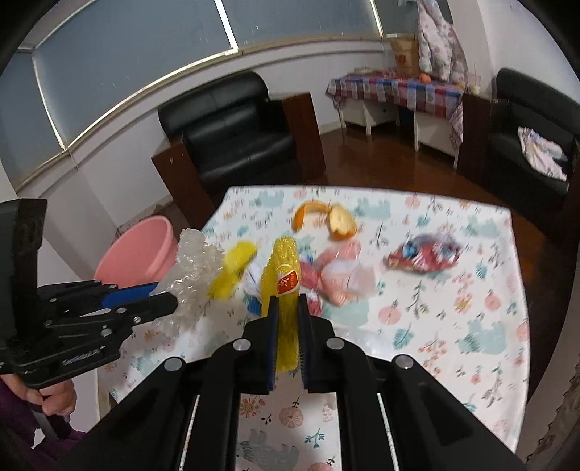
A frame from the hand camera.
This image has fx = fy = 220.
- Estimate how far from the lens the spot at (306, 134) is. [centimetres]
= 113.8
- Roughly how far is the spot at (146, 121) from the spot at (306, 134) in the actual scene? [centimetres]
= 123.0
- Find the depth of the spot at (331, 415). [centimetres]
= 14.9
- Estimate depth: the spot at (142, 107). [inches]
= 45.1
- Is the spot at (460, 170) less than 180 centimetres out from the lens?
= yes
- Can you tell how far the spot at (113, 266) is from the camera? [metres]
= 0.389
